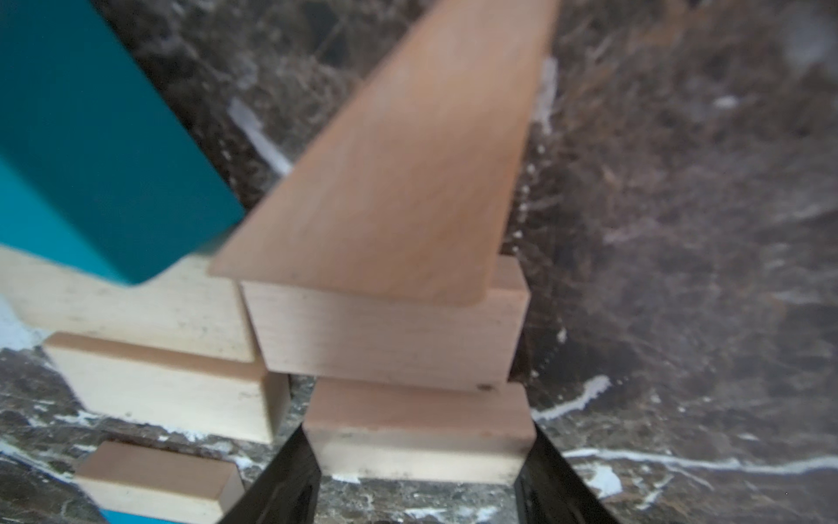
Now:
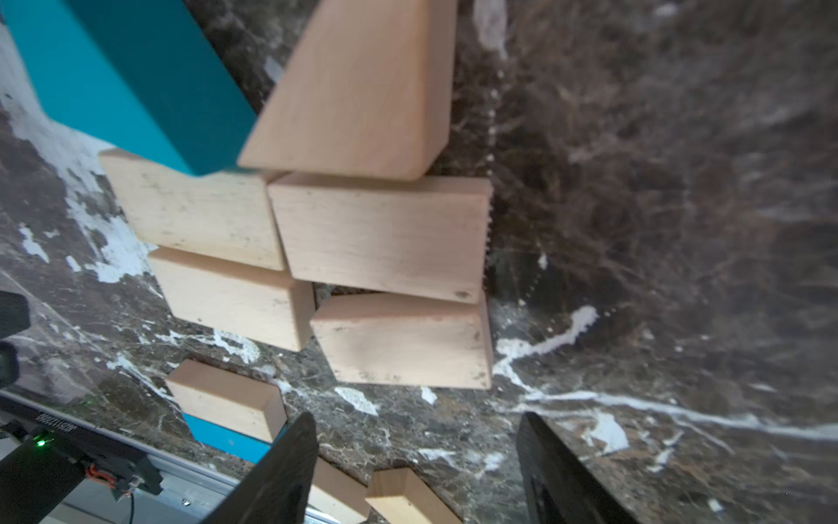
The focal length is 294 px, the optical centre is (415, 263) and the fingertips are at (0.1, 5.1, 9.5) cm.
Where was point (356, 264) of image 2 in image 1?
[356, 358]
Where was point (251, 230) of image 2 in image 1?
[210, 320]
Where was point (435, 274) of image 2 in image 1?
[455, 368]
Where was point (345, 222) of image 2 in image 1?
[347, 315]
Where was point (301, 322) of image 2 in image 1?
[275, 410]
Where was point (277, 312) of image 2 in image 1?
[243, 406]
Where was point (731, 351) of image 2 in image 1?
[727, 410]
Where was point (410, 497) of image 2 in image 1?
out of view
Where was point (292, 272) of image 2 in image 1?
[267, 365]
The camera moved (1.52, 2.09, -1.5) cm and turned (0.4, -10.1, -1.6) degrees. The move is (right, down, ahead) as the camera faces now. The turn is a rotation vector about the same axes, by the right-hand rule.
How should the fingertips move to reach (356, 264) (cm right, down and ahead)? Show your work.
In image 1: (356, 358)
Lens distortion: small
Corrected for the turn = (356, 358) rotated by (-0.4, 10.1, 1.6) degrees = (406, 357)
Shift in y = 357 - 264 = 93 px
Pixels from centre = 357 - 263 = 94 px
Depth = (focal length * move down - pixels from centre * move ahead) / shift = (294 * 2.09 - 94 * (-1.5)) / 93 = (614.46 - (-141)) / 93 = 755.46 / 93 = 8.1 cm
Right of the camera = (x - centre x) * depth / focal length = (356 - 415) * 8.1 / 294 = -1.6 cm
Down from the camera = (y - centre y) * depth / focal length = (264 - 263) * 8.1 / 294 = 0.0 cm
Offset = (right, down, depth) - fingertips = (-1.6, 0.0, 8.1) - (0.1, 5.1, 9.5) = (-1.7, -5.1, -1.4) cm
Between the fingers? no
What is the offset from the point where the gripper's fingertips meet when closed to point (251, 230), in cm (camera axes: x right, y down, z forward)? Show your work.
In image 1: (210, 320)
Lens distortion: small
Corrected for the turn = (210, 320) rotated by (-0.4, 10.1, 1.6) degrees = (278, 312)
Shift in y = 312 - 230 = 82 px
Pixels from centre = 312 - 263 = 49 px
Depth = (focal length * move down - pixels from centre * move ahead) / shift = (294 * 2.09 - 49 * (-1.5)) / 82 = (614.46 - (-73.5)) / 82 = 687.96 / 82 = 8.4 cm
Right of the camera = (x - centre x) * depth / focal length = (251 - 415) * 8.4 / 294 = -4.7 cm
Down from the camera = (y - centre y) * depth / focal length = (230 - 263) * 8.4 / 294 = -0.9 cm
Offset = (right, down, depth) - fingertips = (-4.7, -0.9, 8.4) - (0.1, 5.1, 9.5) = (-4.8, -6.0, -1.1) cm
Between the fingers? no
